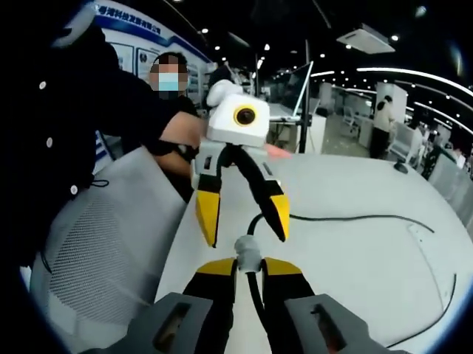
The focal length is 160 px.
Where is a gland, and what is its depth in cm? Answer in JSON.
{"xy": [249, 254], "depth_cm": 10.7}
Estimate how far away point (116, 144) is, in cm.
24.8
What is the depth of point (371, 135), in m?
2.612
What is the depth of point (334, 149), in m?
2.832
